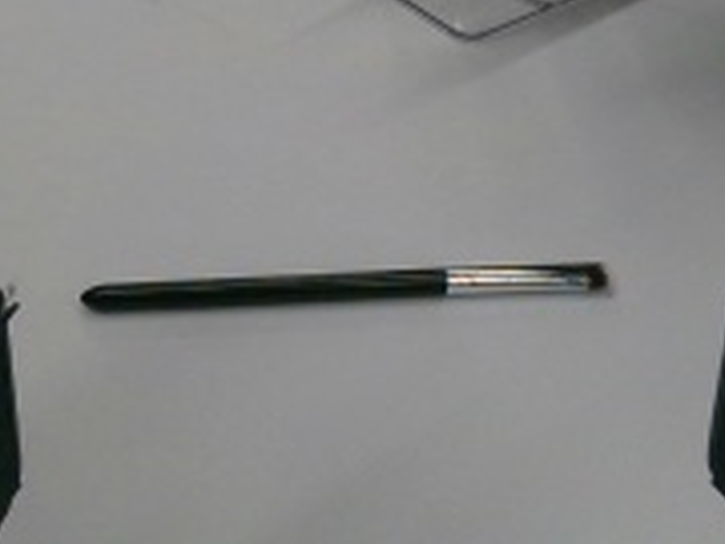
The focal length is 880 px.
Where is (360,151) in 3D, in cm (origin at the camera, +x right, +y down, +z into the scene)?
(-0.1, -4.0, 29.5)

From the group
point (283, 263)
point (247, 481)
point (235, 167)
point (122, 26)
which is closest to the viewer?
point (247, 481)

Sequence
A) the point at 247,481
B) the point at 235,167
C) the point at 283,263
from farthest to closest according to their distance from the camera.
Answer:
1. the point at 235,167
2. the point at 283,263
3. the point at 247,481

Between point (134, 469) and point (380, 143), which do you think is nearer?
point (134, 469)

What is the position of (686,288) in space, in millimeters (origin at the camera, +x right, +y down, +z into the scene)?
(91, 5, 259)

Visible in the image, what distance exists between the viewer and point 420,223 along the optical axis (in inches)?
10.69

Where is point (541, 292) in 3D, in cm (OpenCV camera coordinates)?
(5.0, 0.6, 25.5)

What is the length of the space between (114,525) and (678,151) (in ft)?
0.71

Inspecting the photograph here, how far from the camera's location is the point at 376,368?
23.2 cm

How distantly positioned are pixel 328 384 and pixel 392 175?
0.284ft

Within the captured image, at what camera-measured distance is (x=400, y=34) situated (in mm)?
345

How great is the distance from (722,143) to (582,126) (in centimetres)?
4.6

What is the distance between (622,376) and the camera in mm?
235

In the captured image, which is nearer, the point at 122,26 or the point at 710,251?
the point at 710,251

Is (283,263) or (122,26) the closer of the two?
(283,263)

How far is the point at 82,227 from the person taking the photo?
263 millimetres

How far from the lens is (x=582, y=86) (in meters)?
0.33

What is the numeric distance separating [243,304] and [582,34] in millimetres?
187

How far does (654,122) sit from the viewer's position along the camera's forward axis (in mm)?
312

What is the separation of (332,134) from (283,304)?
7.8cm

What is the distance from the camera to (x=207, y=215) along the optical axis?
10.62 inches

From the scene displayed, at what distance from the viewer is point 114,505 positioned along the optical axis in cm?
20.0

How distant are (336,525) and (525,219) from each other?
119 mm
